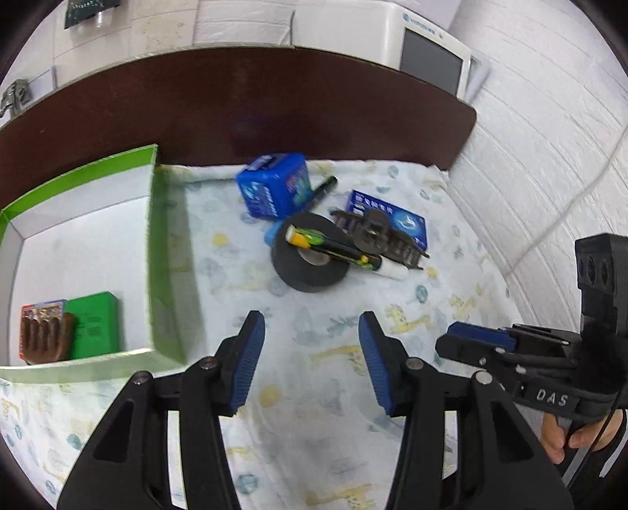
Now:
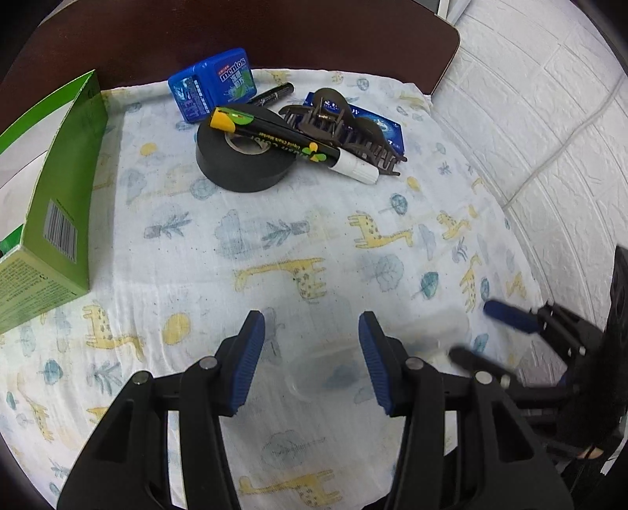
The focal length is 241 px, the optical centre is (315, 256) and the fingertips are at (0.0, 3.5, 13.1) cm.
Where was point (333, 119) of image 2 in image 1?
[378, 234]
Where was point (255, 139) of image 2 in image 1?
[322, 254]
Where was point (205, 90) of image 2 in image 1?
[275, 199]
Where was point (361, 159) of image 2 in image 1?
[396, 262]
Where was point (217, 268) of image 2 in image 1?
[296, 353]
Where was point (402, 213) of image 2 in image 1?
[423, 301]
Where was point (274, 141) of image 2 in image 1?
[336, 256]
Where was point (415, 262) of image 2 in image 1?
[431, 340]
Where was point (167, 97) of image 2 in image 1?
[226, 182]
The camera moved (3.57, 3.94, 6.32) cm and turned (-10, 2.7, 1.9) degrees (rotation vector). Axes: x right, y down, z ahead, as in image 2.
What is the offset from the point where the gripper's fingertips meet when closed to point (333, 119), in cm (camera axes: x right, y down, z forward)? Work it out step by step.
In image 1: (378, 234)
Lens distortion: too large to triangulate
Estimated depth ≈ 15.7 cm
Right of the camera ≈ 1.3 cm
Down from the camera ≈ -10.1 cm
Offset = (right, down, depth) − fingertips = (1.3, -10.1, 15.7) − (0.0, 3.5, 13.1) = (1.3, -13.6, 2.6) cm
Would the fingertips close on that exact spot? no
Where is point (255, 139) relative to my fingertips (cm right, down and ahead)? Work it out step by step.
In image 1: (322, 254)
Lens distortion: too large to triangulate
Estimated depth ≈ 14.5 cm
Right of the camera ≈ -4.0 cm
Down from the camera ≈ -7.8 cm
Offset = (right, down, depth) − fingertips = (-4.0, -7.8, 14.5) − (0.0, 3.5, 13.1) = (-4.0, -11.3, 1.4) cm
Would the fingertips close on that exact spot? no
